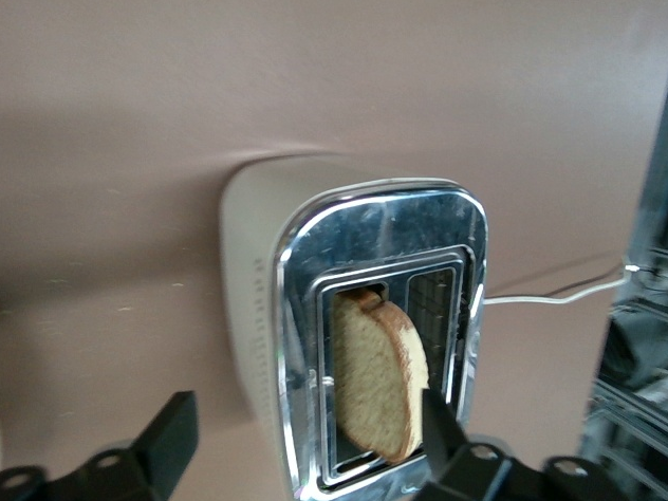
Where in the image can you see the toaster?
(247, 273)
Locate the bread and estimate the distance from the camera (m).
(378, 382), 0.236 meters
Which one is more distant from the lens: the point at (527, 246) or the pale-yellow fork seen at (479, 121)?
No pale-yellow fork visible.
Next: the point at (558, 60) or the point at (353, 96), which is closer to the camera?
The point at (353, 96).
